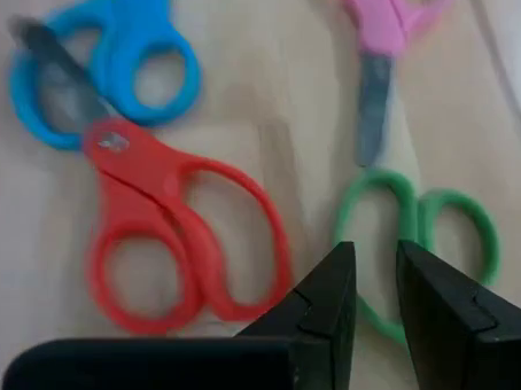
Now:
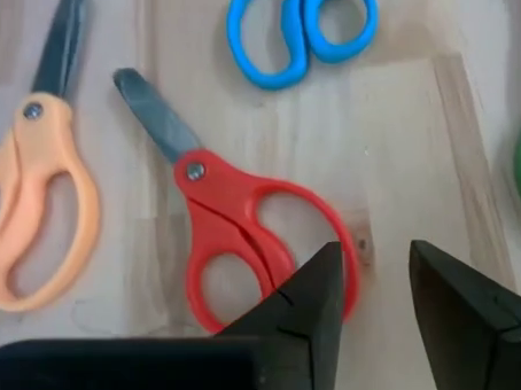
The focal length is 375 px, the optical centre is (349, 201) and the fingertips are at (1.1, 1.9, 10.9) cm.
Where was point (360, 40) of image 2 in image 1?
[178, 103]
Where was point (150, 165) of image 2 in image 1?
out of view
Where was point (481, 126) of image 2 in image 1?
[303, 192]
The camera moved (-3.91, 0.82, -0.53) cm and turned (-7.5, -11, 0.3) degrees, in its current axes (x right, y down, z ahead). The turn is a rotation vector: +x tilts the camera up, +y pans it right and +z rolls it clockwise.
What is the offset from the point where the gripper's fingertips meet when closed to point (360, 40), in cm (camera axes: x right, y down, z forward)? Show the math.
Match in image 1: (178, 103)
Lens distortion: small
Without the rotation = (178, 103) rotated by (7.5, 11, -0.3) degrees = (253, 58)
Parallax in x = 253 - 360 = -107 px
Pixels from centre = 253 - 349 = -96 px
Depth = (focal length * move right - pixels from centre * move ahead) / parallax = (375 * (-3.91) - (-96) * (-0.53)) / (-107) = (-1466.25 - 50.88) / (-107) = -1517.13 / (-107) = 14.2 cm
Right of the camera = (x - centre x) * depth / focal length = (360 - 349) * 14.2 / 375 = 0.4 cm
Down from the camera = (y - centre y) * depth / focal length = (40 - 201) * 14.2 / 375 = -6.1 cm
From the fingertips = (right, down, depth) - fingertips = (0.4, -6.1, 14.2) - (1.1, 1.9, 10.9) = (-0.7, -8.0, 3.3) cm
Is that point where the fingertips would close? no
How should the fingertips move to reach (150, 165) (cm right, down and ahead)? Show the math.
Match in image 1: out of view, so can't triangulate
Depth by eye ~ 14.0 cm
Right of the camera = (x - centre x) * depth / focal length = (150 - 349) * 14.0 / 375 = -7.4 cm
Down from the camera = (y - centre y) * depth / focal length = (165 - 201) * 14.0 / 375 = -1.3 cm
From the fingertips = (right, down, depth) - fingertips = (-7.4, -1.3, 14.0) - (1.1, 1.9, 10.9) = (-8.5, -3.2, 3.1) cm
Is that point where the fingertips would close? no
